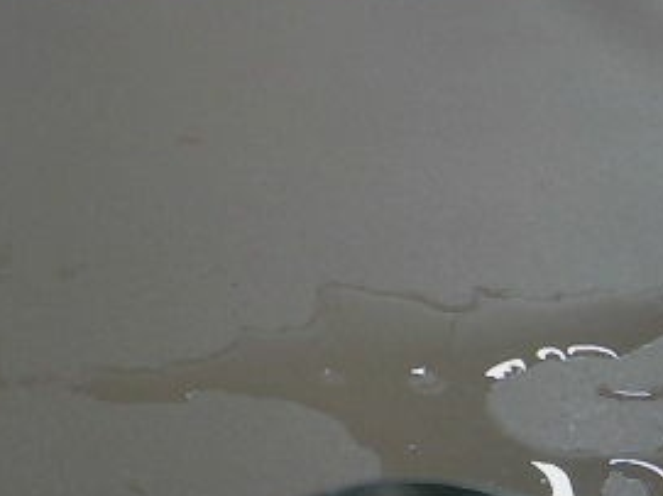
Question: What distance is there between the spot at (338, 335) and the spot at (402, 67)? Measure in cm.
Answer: 18.4

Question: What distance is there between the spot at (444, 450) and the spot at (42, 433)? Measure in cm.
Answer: 10.1

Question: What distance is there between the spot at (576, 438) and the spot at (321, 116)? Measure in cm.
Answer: 18.2

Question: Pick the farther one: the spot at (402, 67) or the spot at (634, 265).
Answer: spot at (402, 67)

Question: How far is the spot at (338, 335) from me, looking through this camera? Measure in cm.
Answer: 32.3

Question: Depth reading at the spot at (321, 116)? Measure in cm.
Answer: 43.4

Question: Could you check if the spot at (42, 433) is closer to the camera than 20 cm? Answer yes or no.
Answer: no

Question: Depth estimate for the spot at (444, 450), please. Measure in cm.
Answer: 28.8

